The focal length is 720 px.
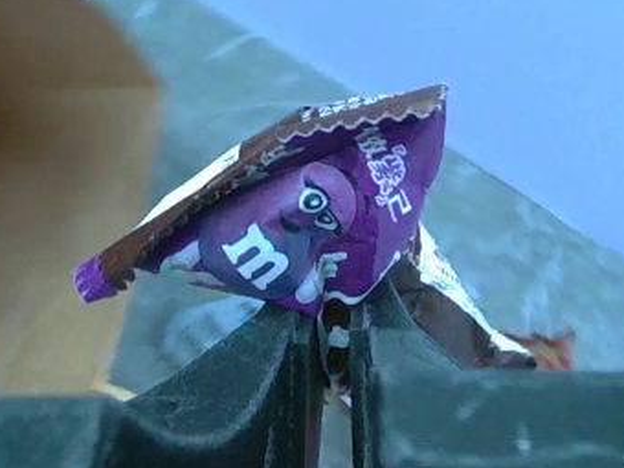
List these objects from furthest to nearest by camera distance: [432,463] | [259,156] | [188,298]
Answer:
[188,298], [259,156], [432,463]

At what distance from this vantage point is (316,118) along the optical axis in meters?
0.116

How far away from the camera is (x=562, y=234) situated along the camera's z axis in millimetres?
707

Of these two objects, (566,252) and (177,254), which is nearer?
(177,254)

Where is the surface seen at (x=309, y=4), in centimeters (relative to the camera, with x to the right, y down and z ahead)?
(-0.2, -20.1, 62.3)

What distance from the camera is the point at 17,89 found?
33.9 centimetres

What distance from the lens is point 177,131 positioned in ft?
1.860

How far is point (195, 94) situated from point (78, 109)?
0.267 meters

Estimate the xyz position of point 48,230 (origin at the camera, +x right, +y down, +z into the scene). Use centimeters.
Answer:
(-11.7, -0.2, 33.2)

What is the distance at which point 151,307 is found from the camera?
19.17 inches

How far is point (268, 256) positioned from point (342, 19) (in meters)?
0.544

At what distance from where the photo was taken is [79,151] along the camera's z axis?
1.084 feet

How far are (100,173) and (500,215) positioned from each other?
44.9 centimetres

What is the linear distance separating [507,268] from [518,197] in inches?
3.68

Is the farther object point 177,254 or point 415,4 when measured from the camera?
point 415,4

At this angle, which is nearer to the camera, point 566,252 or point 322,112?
point 322,112

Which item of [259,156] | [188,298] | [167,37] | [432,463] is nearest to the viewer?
[432,463]

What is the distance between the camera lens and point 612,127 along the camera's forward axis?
2.035 feet

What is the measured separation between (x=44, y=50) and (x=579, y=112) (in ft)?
1.530

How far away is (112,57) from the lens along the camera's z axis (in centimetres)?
31.1

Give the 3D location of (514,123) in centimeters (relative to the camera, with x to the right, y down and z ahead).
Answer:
(18.8, -10.2, 65.1)

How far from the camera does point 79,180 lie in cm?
32.8

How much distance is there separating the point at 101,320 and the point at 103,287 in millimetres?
187
